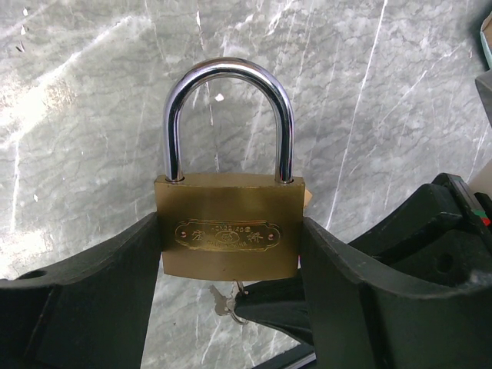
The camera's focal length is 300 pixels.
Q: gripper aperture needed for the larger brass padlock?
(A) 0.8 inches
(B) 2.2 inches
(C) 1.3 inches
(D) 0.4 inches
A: B
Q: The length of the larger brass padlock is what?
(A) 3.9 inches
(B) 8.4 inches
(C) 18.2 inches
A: A
